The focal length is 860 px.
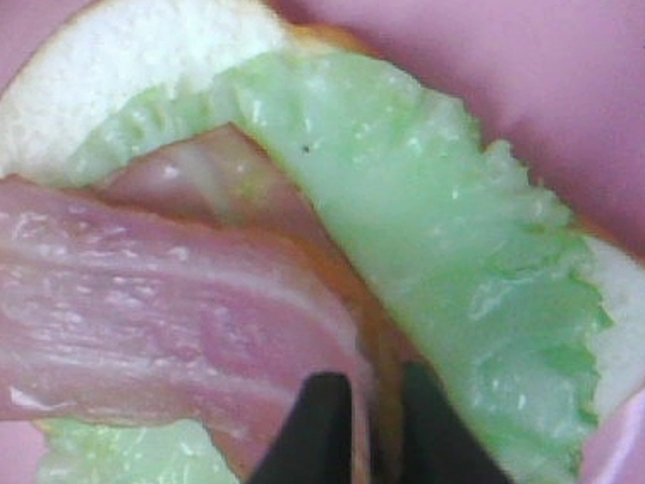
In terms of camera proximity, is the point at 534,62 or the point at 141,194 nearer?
the point at 141,194

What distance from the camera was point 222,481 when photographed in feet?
0.604

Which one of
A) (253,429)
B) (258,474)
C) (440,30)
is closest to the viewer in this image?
(258,474)

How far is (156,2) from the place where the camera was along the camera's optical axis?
0.517 feet

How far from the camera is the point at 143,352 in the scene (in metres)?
0.155

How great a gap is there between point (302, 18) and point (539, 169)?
60mm

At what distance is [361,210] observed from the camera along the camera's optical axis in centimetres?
16.1

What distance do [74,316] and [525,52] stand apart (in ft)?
0.347

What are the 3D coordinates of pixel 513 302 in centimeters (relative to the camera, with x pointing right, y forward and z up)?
(3.6, 16.2, -1.2)

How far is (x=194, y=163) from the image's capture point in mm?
154

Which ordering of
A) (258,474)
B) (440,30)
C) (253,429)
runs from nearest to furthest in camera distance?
(258,474), (253,429), (440,30)

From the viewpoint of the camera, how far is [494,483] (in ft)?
0.286

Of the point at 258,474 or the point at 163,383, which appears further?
the point at 163,383

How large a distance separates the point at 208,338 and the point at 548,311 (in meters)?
0.064

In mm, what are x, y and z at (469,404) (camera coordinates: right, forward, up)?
(29, 168, -32)

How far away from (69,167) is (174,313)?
0.038 meters

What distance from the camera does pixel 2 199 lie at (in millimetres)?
159

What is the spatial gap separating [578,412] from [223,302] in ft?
0.247

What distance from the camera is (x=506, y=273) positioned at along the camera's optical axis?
0.161m

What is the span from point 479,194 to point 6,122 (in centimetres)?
9.1

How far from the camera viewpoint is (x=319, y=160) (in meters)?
0.158

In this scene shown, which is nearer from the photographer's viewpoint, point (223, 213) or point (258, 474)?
point (258, 474)

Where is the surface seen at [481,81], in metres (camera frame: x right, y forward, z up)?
(0.034, 0.183, 0.035)
